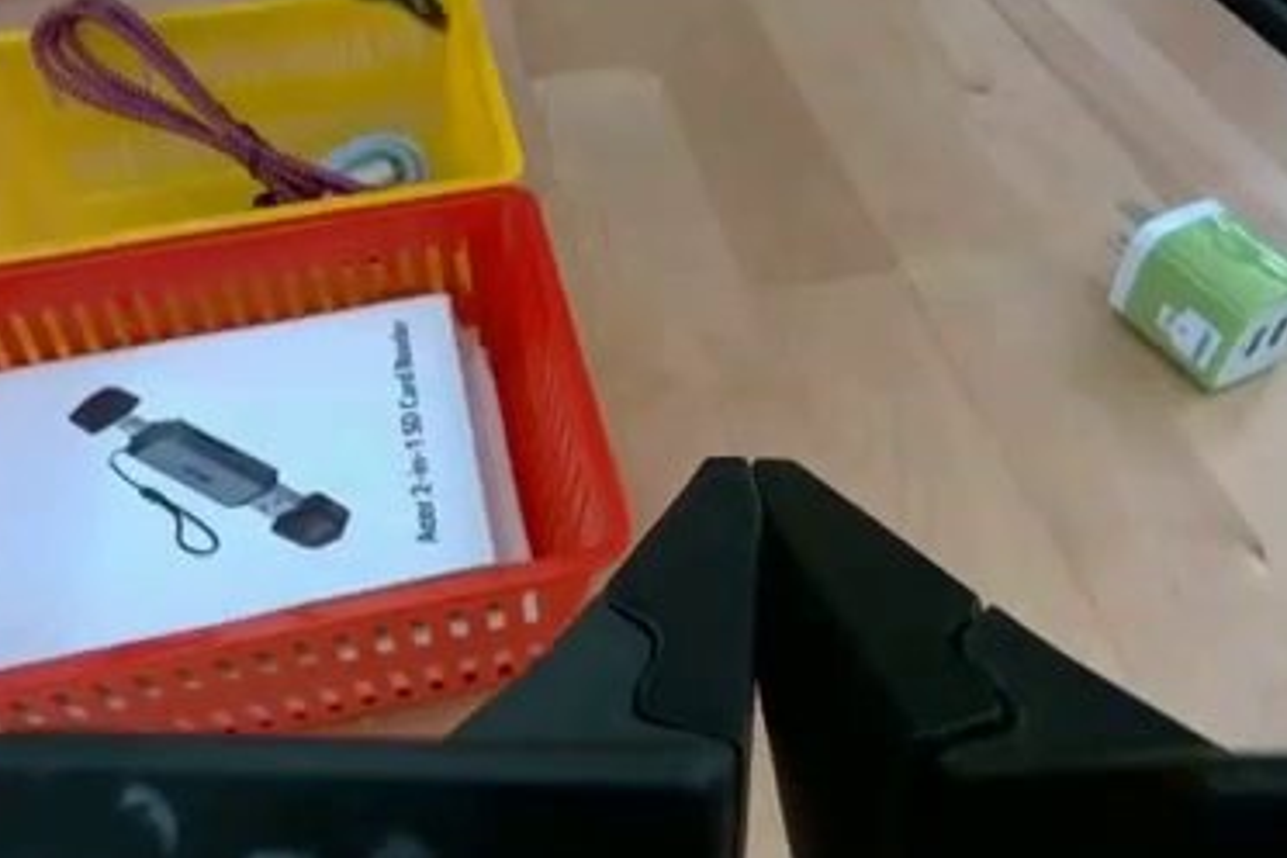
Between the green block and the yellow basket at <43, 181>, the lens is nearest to the green block.
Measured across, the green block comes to 49 mm.
